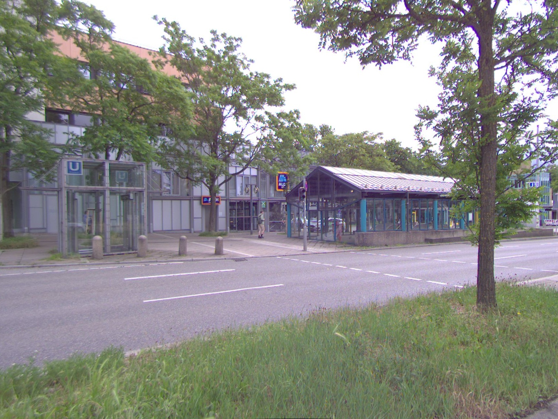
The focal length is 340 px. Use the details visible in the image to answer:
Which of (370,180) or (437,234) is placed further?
(437,234)

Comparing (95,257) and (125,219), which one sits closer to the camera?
(95,257)

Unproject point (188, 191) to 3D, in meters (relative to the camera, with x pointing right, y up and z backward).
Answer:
(-7.70, 1.45, -29.87)

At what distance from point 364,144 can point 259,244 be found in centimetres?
2204

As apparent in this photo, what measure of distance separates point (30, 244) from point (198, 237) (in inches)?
326

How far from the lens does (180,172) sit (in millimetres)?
26698

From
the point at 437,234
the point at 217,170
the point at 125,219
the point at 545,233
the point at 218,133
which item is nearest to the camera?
the point at 125,219

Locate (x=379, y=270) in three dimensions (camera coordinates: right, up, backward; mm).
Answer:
(2743, -1596, -9163)

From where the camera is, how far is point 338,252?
581 inches

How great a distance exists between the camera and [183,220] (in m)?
29.6

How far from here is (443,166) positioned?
4.60 m

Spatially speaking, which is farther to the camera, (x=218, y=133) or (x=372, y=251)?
(x=218, y=133)

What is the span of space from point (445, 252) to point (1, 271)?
1523cm

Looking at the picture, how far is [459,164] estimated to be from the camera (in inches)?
174

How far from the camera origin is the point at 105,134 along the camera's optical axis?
1514 cm

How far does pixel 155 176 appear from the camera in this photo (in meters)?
28.6

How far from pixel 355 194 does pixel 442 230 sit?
316 inches

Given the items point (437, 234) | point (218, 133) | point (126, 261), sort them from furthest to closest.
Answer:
point (218, 133) > point (437, 234) > point (126, 261)

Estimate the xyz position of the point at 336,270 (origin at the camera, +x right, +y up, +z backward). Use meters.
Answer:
(1.61, -1.64, -9.54)

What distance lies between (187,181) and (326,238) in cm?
1458

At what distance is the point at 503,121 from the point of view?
436cm

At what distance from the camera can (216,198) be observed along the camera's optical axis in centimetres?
3092

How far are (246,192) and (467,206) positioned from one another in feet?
96.1
